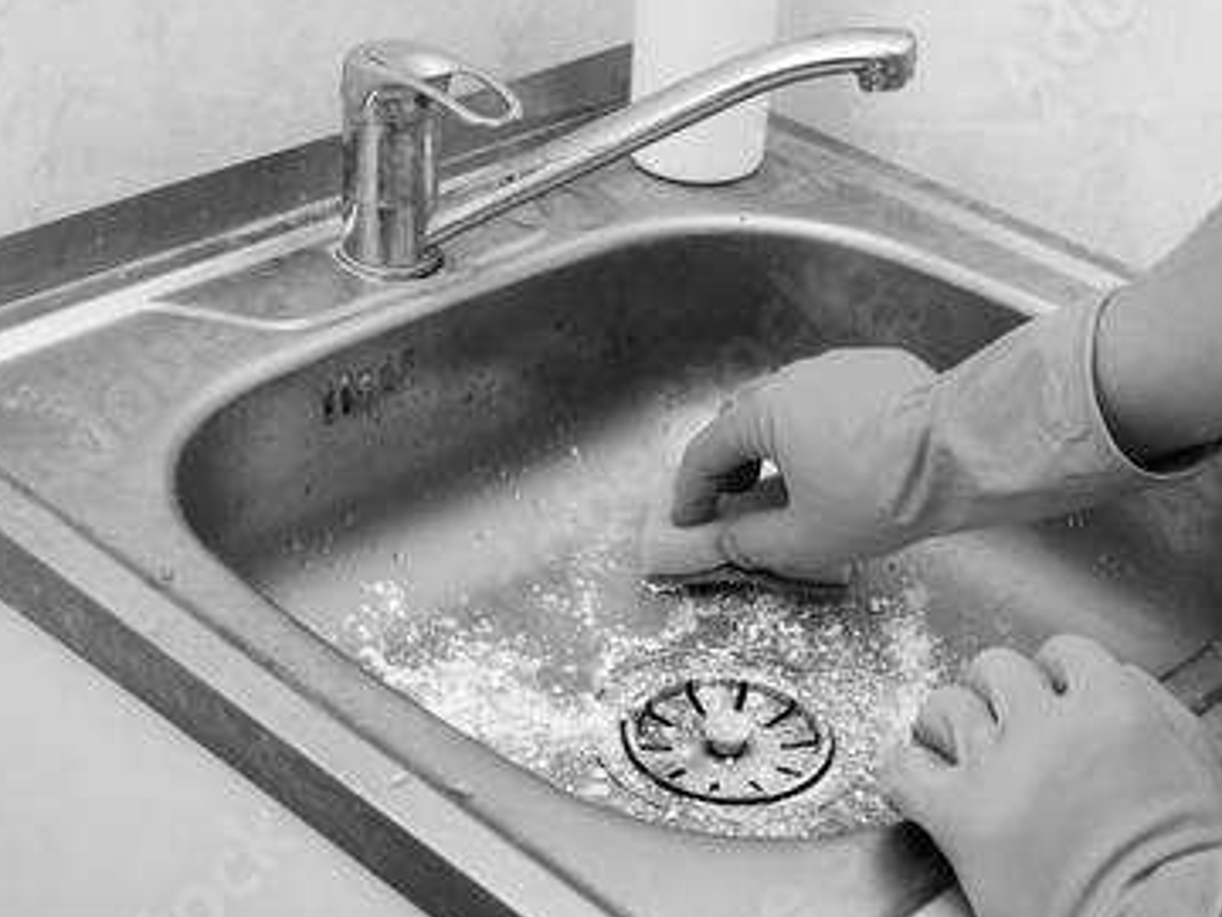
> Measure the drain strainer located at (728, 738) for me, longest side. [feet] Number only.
0.3
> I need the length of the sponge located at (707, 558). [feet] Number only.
0.3
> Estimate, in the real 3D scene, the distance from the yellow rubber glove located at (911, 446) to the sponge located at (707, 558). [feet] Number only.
0.4
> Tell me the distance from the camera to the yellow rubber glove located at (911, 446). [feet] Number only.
4.3
